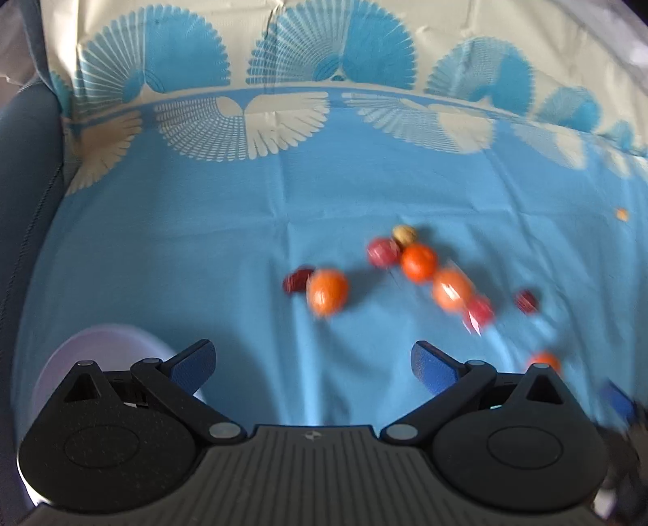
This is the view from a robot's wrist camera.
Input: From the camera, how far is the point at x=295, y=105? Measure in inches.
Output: 15.7
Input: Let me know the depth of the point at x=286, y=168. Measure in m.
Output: 0.344
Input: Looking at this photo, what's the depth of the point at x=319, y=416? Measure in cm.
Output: 21.3
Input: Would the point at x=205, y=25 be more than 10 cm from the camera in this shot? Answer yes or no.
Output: Yes
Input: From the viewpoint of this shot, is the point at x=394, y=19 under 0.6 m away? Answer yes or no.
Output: Yes
